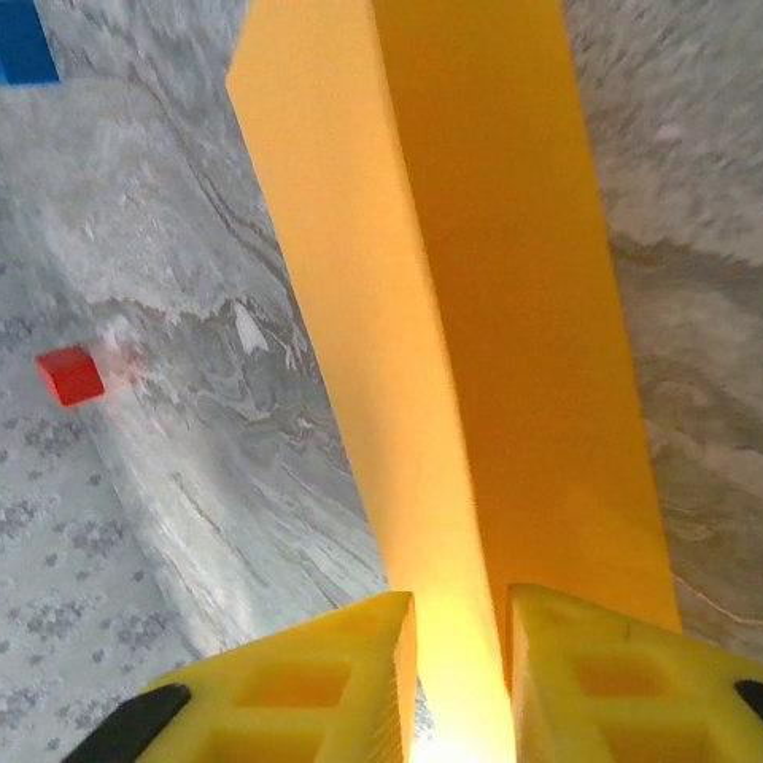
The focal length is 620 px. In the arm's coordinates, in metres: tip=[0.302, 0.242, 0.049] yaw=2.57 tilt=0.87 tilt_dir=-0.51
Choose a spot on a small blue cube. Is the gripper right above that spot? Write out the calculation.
Small blue cube: at (5, 27)
Going straight down, the gripper lands at: (516, 578)
Error right in the image ≈ -0.284 m
Error up in the image ≈ 0.088 m
Image right, in the arm's axes = (cos(yaw), sin(yaw)) = (cos(2.57), sin(2.57)) = (-0.841, 0.541)
Image up, in the arm's axes = (-sin(yaw), cos(yaw)) = (-0.541, -0.841)
Move = error right * image right + error up * image up = -0.284 * (-0.841, 0.541) + 0.088 * (-0.541, -0.841) = (0.191, -0.228) m
Goal = tip + move = (0.302, 0.242) + (0.191, -0.228) = (0.493, 0.014) m
Length of the move = sqrt(0.191^2 + (-0.228)^2) = 0.297 m
Lined up (within 0.02 m)? 0.297 >= 0.02, so no
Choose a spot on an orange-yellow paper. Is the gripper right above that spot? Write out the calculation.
Orange-yellow paper: at (415, 135)
Going straight down, the gripper lands at: (516, 578)
Error right in the image ≈ -0.018 m
Error up in the image ≈ 0.065 m
Image right, in the arm's axes = (cos(yaw), sin(yaw)) = (cos(2.57), sin(2.57)) = (-0.841, 0.541)
Image up, in the arm's axes = (-sin(yaw), cos(yaw)) = (-0.541, -0.841)
Move = error right * image right + error up * image up = -0.018 * (-0.841, 0.541) + 0.065 * (-0.541, -0.841) = (-0.020, -0.064) m
Goal = tip + move = (0.302, 0.242) + (-0.020, -0.064) = (0.282, 0.178) m
Length of the move = sqrt((-0.020)^2 + (-0.064)^2) = 0.067 m
Lined up (within 0.02 m)? 0.067 >= 0.02, so no
